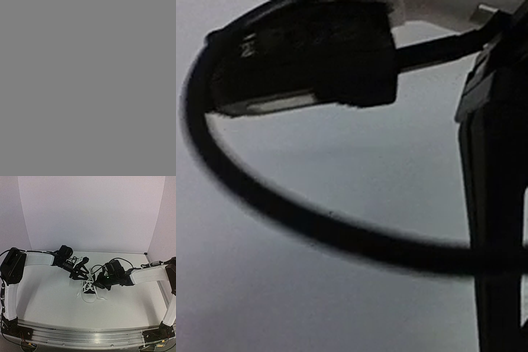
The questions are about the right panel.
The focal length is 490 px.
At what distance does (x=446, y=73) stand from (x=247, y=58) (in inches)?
11.10

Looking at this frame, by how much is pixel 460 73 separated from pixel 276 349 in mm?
253

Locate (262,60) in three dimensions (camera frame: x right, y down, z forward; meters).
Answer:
(-0.023, -0.029, 0.122)

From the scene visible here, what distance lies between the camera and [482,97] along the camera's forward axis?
12.4 centimetres

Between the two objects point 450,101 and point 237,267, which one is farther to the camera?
point 450,101

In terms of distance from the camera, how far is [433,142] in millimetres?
328

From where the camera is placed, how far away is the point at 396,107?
1.163 ft

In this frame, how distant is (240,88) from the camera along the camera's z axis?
0.408 feet

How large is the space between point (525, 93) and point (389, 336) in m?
0.162

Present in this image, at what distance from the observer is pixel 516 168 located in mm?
116

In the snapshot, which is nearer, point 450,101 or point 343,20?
point 343,20

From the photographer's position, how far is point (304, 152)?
33.1cm

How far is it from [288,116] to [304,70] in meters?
0.238

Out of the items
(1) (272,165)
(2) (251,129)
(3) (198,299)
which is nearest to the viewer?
(3) (198,299)

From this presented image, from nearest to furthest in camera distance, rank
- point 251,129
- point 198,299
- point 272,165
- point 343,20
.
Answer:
point 343,20, point 198,299, point 272,165, point 251,129

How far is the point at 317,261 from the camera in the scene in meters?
0.271

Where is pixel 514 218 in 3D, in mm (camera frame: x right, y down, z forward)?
(41, 10, 119)

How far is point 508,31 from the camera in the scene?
4.84 inches

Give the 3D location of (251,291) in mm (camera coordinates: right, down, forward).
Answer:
(-56, 62, 262)

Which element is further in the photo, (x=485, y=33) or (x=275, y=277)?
(x=275, y=277)

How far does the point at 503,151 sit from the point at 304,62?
5.4 centimetres

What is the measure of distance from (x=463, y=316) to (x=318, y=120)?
0.176m

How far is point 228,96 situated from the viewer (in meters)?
0.125
